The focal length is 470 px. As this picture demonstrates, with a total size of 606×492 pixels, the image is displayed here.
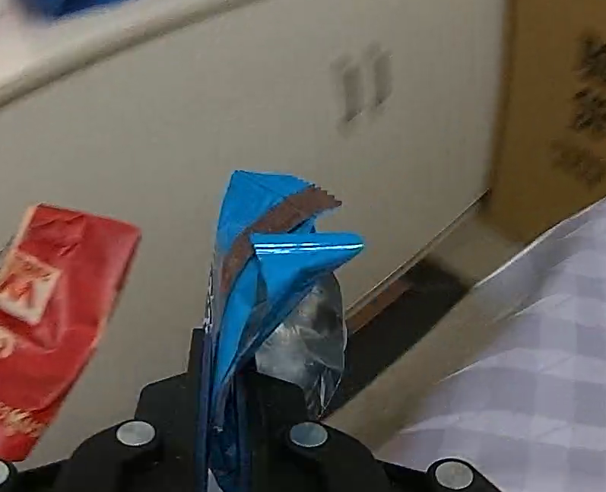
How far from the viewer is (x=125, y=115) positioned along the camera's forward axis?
0.45m

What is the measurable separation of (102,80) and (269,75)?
0.704ft

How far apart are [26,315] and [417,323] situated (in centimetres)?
99.1

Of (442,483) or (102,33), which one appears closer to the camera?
(442,483)

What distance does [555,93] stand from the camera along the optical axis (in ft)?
2.91

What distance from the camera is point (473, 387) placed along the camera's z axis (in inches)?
7.66

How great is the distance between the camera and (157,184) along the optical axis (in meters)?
0.52

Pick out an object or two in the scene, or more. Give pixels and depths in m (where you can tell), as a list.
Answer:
- counter (80, 38): 0.402 m
- blue wrapper (261, 290)

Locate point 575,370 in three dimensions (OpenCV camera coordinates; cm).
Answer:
(12.6, 5.6, 18.3)

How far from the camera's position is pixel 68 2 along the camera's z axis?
0.48 m

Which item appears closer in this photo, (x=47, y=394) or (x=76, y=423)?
(x=47, y=394)

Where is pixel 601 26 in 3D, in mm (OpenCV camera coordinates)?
(611, -409, 715)

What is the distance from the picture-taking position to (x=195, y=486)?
68mm

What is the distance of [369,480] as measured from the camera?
0.07 meters

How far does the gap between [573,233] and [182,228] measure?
458 millimetres

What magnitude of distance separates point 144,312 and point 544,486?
1.831 ft

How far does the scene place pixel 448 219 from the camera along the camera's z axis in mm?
1134

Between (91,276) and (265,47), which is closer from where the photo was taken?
(91,276)
